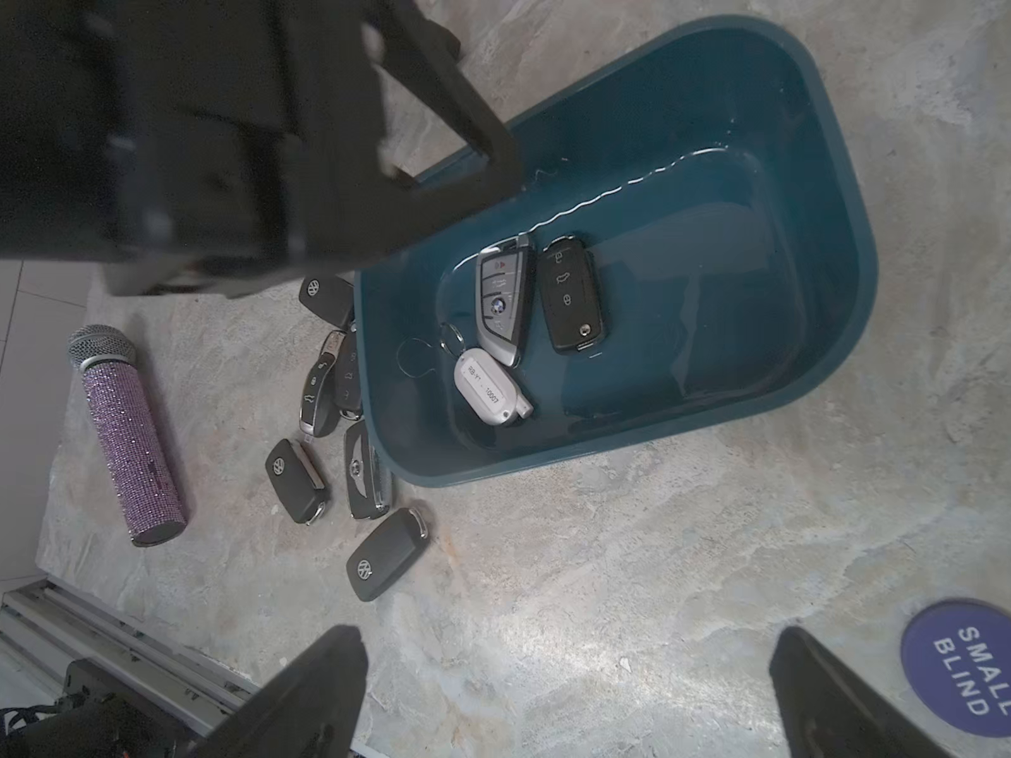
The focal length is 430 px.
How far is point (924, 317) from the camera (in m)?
0.197
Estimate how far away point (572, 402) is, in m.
0.260
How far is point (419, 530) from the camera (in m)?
0.288
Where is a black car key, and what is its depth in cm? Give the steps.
Pixel: (572, 294)
Edges: (560, 239), (579, 349)
Span in pixels = √((579 - 560)² + (349 - 239)²) = 112 px
True span ≈ 6.6 cm
Distance from the camera = focal length × true span / span in pixels = 430 × 6.6 / 112 = 25.3 cm
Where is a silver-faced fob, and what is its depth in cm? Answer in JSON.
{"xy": [502, 302], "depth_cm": 27.3}
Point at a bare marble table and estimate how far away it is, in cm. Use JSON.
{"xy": [632, 558], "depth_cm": 23.8}
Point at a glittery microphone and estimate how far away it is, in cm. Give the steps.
Pixel: (129, 432)
Edges: (92, 324), (165, 541)
Span in pixels = √((165 - 92)² + (541 - 324)²) = 229 px
True span ≈ 24.2 cm
Distance from the camera = focal length × true span / span in pixels = 430 × 24.2 / 229 = 45.4 cm
